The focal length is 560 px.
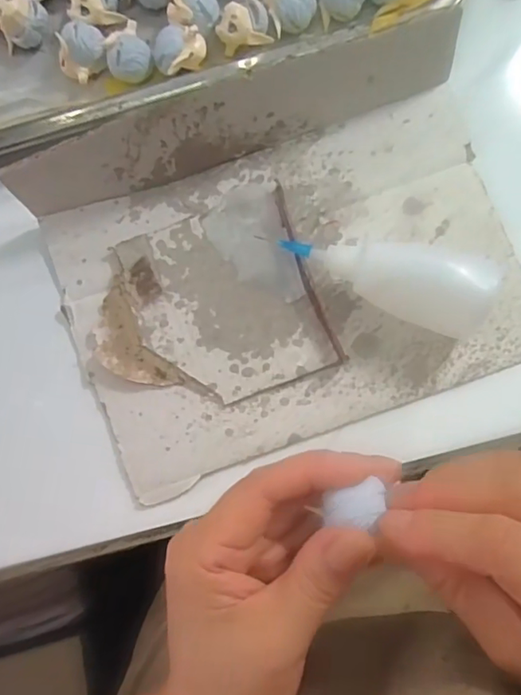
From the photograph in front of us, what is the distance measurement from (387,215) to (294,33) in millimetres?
113

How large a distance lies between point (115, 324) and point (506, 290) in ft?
0.68

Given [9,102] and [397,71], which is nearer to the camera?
[397,71]

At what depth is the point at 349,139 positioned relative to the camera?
30.3 centimetres

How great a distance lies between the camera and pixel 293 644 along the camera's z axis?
196 mm

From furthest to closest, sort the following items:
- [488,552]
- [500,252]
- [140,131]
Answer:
[500,252]
[140,131]
[488,552]

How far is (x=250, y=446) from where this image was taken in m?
0.29

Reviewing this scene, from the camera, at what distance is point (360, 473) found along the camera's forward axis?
0.21 m

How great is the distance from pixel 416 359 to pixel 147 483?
0.15 metres

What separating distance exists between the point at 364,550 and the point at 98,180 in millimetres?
219

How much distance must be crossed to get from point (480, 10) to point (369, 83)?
0.10m

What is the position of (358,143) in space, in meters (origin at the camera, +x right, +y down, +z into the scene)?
(0.053, -0.111, 0.303)

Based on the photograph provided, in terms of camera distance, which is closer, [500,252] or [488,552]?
[488,552]

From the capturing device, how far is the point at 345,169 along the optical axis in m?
0.30

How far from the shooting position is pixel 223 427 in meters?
0.29

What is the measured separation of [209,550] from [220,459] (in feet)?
0.30

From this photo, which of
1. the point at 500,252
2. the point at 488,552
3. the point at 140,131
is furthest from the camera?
the point at 500,252

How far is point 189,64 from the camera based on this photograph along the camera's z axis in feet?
0.98

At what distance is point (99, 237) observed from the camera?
11.93 inches

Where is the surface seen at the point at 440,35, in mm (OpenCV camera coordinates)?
(89, -153, 274)

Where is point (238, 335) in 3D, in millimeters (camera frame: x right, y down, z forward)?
(-12, -6, 296)

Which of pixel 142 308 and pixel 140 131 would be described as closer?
pixel 140 131

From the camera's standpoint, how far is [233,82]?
0.26m
